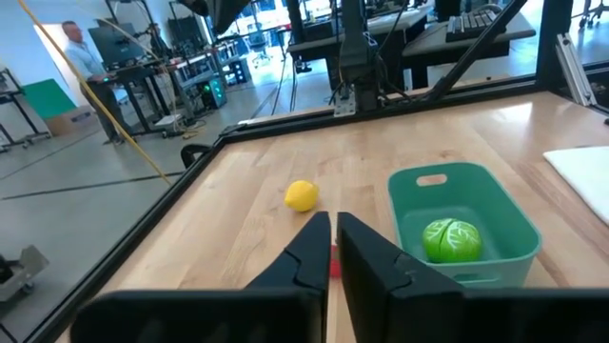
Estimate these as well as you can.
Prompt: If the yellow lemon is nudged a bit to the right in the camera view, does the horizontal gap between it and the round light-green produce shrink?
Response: Yes.

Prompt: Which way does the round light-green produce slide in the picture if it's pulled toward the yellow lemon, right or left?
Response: Left.

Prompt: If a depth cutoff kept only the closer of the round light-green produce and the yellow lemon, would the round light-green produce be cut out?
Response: No.

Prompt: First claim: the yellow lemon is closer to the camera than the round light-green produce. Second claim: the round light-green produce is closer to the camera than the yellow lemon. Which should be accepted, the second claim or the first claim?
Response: The second claim.

